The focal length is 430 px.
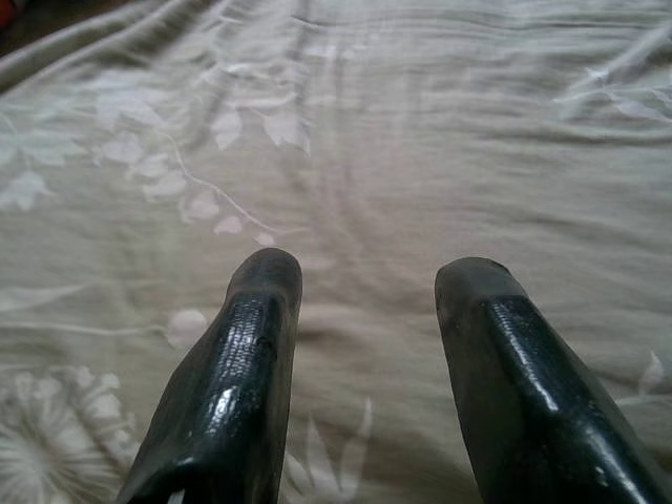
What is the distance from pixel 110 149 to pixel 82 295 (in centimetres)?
10.7

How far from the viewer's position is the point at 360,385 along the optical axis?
0.196 meters

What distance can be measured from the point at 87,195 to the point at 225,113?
103 millimetres

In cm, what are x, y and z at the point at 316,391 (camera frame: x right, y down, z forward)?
(-1.0, 6.4, 19.5)

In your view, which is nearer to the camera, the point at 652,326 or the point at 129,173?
the point at 652,326

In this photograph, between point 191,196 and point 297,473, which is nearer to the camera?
point 297,473

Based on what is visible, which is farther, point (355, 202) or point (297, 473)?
point (355, 202)

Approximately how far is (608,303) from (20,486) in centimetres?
28.6

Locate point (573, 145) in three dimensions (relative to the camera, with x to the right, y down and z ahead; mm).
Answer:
(157, -71, 279)

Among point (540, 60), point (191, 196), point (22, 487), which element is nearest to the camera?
point (22, 487)

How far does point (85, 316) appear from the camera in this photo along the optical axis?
21.0 centimetres

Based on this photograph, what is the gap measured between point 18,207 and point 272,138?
0.512ft

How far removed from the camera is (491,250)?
0.235 meters

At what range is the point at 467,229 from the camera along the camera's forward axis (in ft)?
0.796

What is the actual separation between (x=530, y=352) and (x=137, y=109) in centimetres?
30.8

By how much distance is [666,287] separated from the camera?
0.724 ft

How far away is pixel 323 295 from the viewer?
219 millimetres

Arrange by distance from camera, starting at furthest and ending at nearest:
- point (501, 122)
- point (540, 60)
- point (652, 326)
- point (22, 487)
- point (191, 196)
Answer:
point (540, 60) → point (501, 122) → point (191, 196) → point (652, 326) → point (22, 487)

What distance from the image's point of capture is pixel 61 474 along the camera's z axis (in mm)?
181

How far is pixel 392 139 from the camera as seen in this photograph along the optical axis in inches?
11.05

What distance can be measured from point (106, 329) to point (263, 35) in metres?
0.255

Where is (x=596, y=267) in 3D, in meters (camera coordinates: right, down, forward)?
(0.141, 0.008, 0.228)

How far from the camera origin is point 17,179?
258 mm
